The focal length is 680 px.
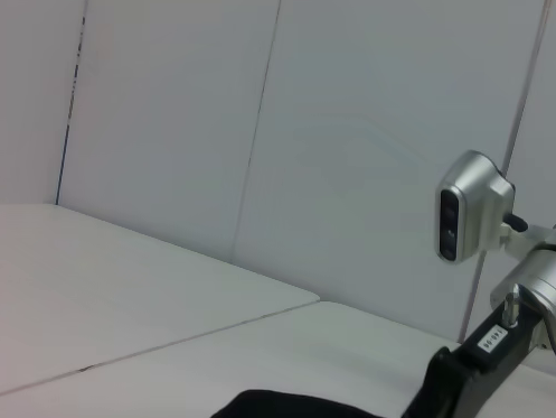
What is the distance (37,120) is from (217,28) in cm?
34.8

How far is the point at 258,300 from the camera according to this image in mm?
895

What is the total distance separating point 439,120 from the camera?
34.91 inches

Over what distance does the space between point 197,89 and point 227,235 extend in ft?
0.771

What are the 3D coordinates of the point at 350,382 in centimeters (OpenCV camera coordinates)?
(7.1, 17.1, 66.7)

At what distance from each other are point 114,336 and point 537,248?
394 millimetres

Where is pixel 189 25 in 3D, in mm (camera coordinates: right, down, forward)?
(-137, -286, 1076)

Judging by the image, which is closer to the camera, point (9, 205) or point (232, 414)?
point (232, 414)

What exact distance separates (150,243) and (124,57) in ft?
1.031

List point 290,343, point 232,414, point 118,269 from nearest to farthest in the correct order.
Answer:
1. point 232,414
2. point 290,343
3. point 118,269

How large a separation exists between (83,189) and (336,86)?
0.508 m

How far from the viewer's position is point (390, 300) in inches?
36.78

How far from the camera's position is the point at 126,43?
3.739ft

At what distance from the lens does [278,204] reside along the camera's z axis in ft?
3.335

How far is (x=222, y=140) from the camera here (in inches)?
41.72

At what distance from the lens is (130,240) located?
1.083 metres

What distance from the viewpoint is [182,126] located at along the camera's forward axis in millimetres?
1094

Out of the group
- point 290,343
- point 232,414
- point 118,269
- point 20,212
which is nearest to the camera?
point 232,414

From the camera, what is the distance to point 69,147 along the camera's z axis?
121.4 centimetres

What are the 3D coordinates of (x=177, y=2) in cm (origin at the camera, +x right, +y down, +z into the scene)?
(-15.8, -32.3, 108.5)

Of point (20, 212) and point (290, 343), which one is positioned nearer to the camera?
point (290, 343)

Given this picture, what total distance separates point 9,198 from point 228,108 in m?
0.405

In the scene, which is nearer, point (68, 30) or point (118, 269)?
point (118, 269)
